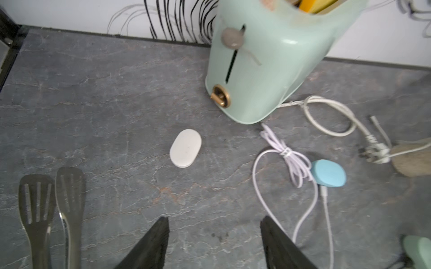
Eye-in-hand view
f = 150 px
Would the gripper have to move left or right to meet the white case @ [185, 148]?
Left
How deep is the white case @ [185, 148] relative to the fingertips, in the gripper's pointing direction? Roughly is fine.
14 centimeters
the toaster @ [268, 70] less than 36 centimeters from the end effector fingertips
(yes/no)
Yes
